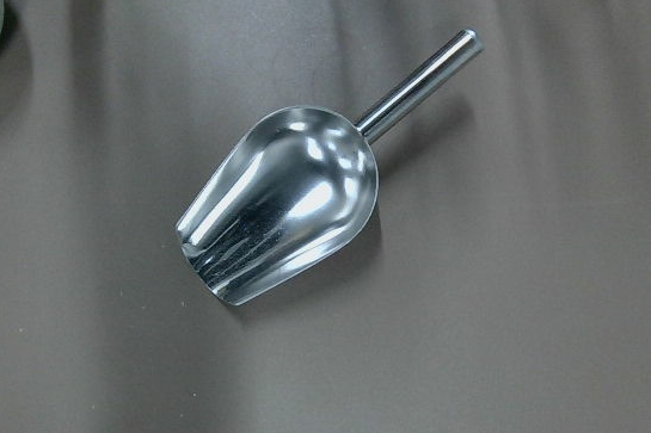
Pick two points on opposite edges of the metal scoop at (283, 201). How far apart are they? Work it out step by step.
Physical size ~ 19.4 cm
Edge pixels: (204, 281), (414, 71)
Size in the image = sqrt((414 - 204)**2 + (281 - 71)**2) = 297 px
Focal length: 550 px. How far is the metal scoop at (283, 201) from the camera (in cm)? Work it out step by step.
Distance from the camera = focal length * physical size / size in the image = 550 * 19.4 / 297 = 35.9 cm
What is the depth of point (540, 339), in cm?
37.1
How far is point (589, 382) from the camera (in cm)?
36.7
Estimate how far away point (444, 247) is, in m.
0.380
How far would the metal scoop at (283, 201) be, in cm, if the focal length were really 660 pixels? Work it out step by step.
Distance from the camera = focal length * physical size / size in the image = 660 * 19.4 / 297 = 43.1 cm
